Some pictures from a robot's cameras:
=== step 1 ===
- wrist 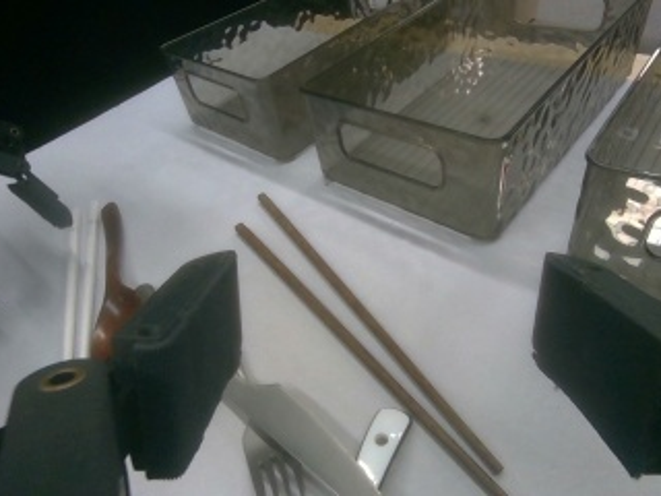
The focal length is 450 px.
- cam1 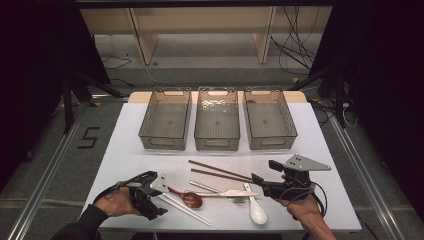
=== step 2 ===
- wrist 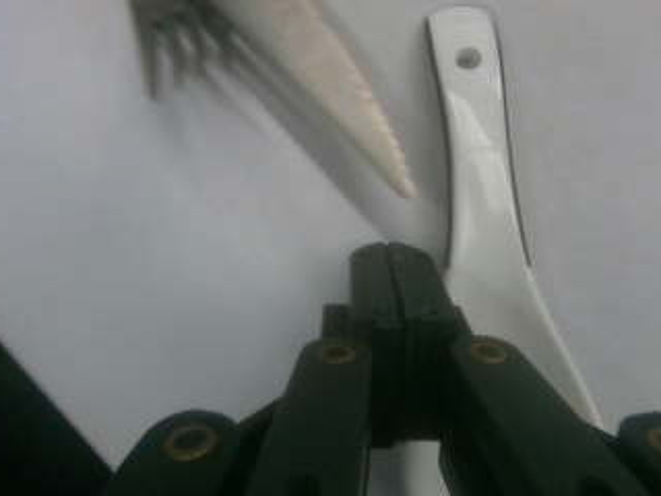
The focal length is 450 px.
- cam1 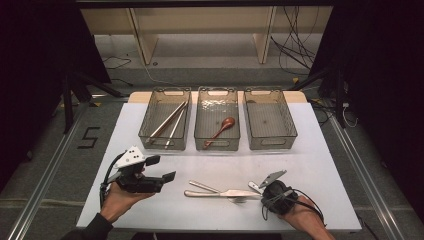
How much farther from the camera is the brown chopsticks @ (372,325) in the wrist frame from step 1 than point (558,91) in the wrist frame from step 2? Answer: 136 mm.
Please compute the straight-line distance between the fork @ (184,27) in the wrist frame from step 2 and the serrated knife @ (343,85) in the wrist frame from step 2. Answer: Approx. 48 mm.
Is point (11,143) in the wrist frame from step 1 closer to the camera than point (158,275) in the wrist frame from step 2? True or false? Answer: False.
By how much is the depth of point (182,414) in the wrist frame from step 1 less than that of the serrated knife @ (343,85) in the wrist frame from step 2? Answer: 33 mm.
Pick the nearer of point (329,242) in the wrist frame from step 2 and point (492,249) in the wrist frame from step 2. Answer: Point (492,249) in the wrist frame from step 2.
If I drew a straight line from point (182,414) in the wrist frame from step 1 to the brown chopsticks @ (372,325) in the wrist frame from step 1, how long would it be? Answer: Approx. 191 mm.
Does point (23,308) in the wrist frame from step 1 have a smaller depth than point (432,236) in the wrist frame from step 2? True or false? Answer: False.
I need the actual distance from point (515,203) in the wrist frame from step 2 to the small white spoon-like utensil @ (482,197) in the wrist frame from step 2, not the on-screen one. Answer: Approx. 11 mm.
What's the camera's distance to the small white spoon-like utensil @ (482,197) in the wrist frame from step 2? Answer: Approx. 92 mm.
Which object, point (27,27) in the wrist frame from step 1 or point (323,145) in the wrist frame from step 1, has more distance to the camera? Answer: Point (27,27) in the wrist frame from step 1.
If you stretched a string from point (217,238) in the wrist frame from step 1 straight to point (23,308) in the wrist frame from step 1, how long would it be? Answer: Approx. 142 mm.
